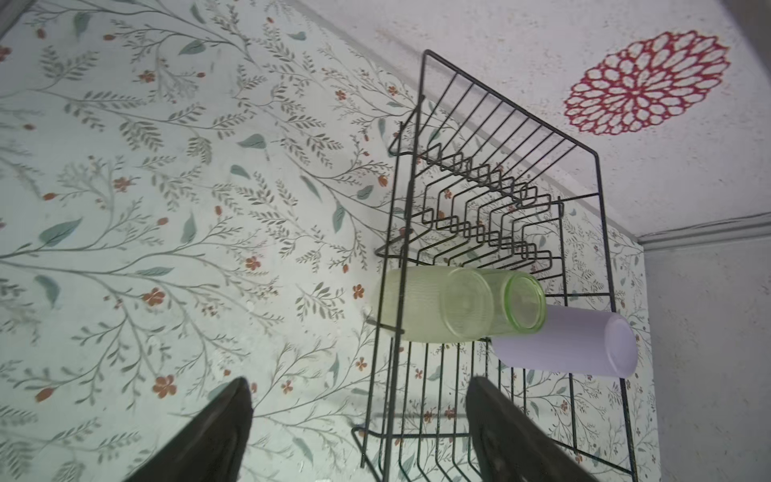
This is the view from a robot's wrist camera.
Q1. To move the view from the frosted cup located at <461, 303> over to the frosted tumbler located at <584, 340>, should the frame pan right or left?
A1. Right

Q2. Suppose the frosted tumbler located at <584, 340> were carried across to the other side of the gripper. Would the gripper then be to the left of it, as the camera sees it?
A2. No

